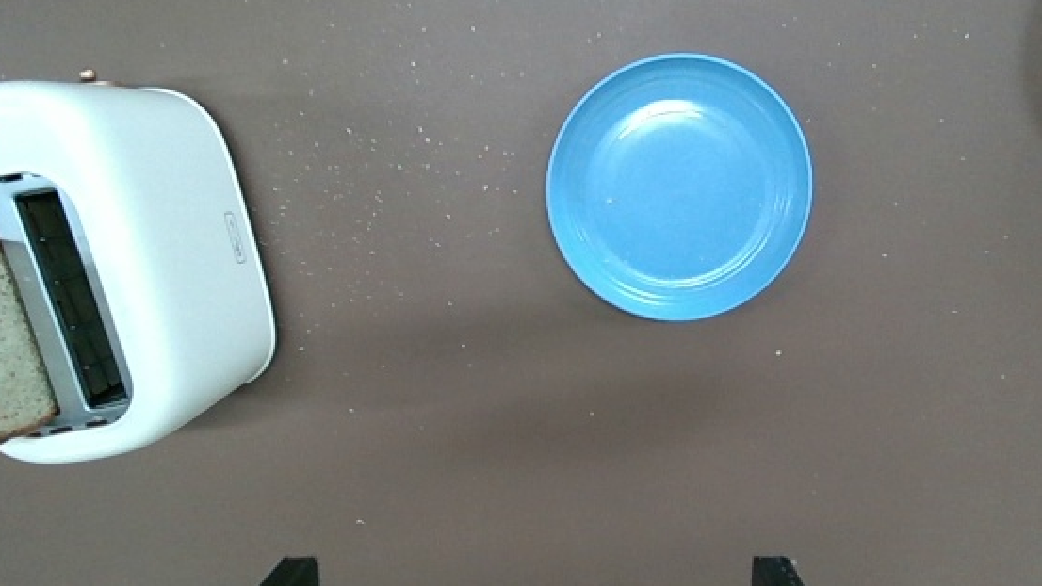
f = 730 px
<question>Is the blue plate seen at 681,166 too broad to fit between fingers with a 8 cm opening? (Y/N)</question>
<answer>Y.</answer>
<question>For the blue plate seen at 681,166 to end up horizontally centred in the image, which way sideways does it need to move?</question>
<answer>left</answer>
